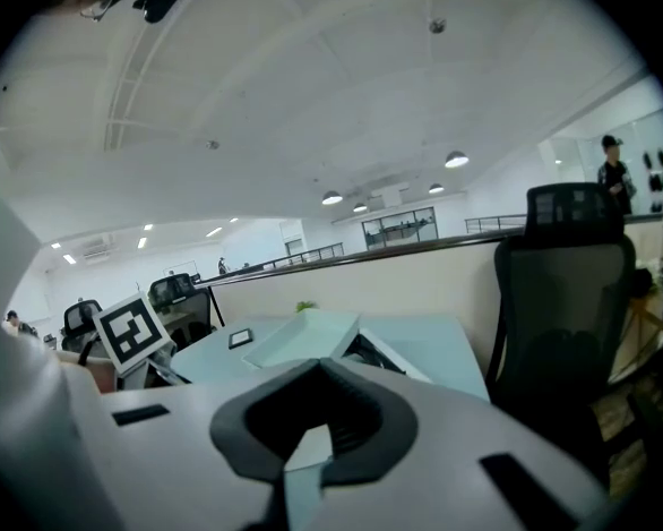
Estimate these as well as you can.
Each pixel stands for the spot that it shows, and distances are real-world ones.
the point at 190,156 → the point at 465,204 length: 28.2 feet
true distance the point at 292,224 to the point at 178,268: 14.8 feet
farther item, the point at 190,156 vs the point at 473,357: the point at 190,156
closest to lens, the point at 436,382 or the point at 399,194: the point at 436,382
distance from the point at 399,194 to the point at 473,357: 22.2 feet
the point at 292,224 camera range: 20.3 feet
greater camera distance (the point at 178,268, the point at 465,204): the point at 465,204
